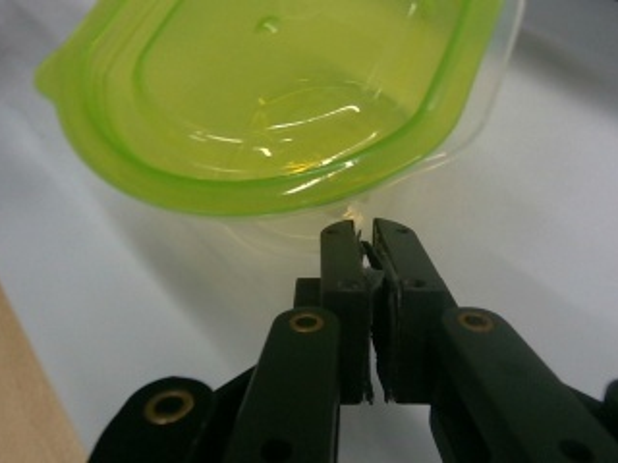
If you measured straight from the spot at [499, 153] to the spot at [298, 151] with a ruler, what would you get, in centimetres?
7.0 centimetres
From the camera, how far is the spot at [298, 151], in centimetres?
15.4 centimetres
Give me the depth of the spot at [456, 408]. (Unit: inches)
2.4 inches
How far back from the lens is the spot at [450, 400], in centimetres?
6.4 centimetres
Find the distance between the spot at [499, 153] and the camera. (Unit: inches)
5.5 inches
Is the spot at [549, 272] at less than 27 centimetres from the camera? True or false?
true
